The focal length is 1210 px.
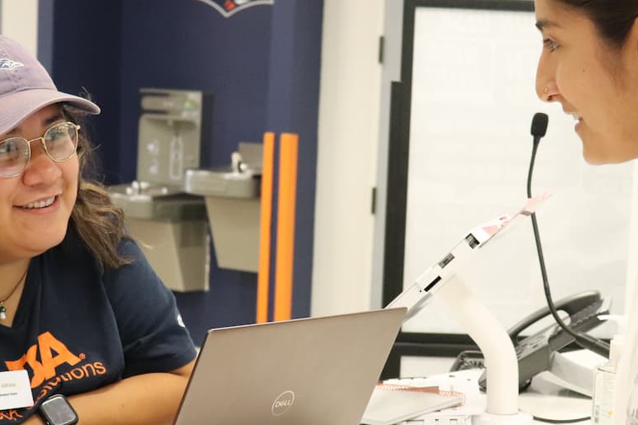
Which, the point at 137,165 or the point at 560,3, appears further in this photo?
the point at 137,165

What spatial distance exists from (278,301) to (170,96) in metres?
1.36

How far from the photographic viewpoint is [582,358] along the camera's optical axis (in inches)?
106

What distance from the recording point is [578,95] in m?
1.29

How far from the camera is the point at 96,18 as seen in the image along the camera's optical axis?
20.0 ft

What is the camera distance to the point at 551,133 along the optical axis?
3905mm

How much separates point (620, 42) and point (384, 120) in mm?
3750

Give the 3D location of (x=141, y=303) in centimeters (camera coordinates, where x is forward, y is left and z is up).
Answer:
(220, 32, -17)

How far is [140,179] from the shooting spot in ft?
19.7

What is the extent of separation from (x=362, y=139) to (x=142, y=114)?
1461mm

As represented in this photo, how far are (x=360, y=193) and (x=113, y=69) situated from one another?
178 centimetres

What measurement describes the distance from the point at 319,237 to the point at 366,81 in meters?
0.71

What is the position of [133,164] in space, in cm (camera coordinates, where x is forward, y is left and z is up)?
(623, 96, 25)

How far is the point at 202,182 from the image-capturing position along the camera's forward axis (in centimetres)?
533

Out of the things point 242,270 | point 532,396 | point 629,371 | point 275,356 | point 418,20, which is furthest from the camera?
point 242,270

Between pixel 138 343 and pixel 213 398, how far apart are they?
0.63 meters

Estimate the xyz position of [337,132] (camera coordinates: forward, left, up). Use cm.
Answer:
(516, -8, 34)

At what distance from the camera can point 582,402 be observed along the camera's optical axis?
2508 mm

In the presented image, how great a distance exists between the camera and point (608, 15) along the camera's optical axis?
1227mm

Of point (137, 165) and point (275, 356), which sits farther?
point (137, 165)

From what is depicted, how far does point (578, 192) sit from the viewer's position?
12.7ft

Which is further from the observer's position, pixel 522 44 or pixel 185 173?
pixel 185 173

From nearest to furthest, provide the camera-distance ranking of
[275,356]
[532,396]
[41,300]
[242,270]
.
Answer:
[275,356]
[41,300]
[532,396]
[242,270]
